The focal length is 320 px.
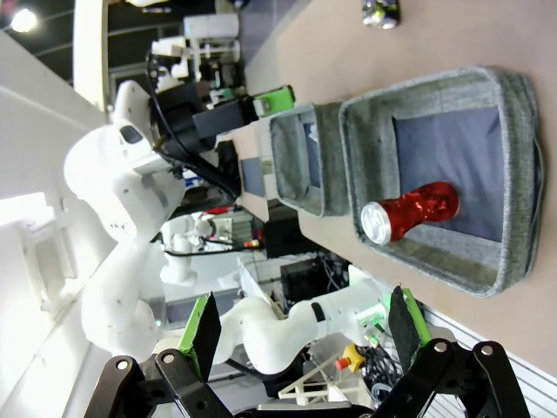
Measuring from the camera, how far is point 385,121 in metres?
0.46

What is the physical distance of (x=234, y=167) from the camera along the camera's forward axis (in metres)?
2.36

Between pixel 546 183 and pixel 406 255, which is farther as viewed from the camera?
pixel 406 255

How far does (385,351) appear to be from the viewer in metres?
0.79

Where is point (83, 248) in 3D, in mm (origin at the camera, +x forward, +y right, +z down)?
(3232, -2233, 377)

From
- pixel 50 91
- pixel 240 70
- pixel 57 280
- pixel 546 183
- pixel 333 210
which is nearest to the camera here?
pixel 546 183

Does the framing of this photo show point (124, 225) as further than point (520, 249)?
Yes

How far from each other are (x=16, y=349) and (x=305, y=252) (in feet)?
6.79

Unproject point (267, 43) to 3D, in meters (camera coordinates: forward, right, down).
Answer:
(3.281, -0.100, -1.974)

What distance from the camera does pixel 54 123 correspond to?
2822mm

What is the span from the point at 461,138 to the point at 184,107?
335 mm

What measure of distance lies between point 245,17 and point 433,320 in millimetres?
4446

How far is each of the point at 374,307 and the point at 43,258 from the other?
2.64 m

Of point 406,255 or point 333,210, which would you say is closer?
point 406,255

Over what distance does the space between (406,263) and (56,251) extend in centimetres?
307.5

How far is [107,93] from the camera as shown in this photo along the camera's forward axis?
4.97 m

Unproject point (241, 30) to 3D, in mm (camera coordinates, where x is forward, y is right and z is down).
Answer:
(4194, -519, -2760)

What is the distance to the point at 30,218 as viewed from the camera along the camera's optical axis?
82.85 inches

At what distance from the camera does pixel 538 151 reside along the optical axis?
0.732ft

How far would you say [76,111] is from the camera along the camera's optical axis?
3.58 meters

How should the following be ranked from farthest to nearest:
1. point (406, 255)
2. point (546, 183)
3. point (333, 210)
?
1. point (333, 210)
2. point (406, 255)
3. point (546, 183)

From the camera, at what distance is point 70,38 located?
13.885ft

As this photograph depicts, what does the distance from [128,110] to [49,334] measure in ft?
8.30
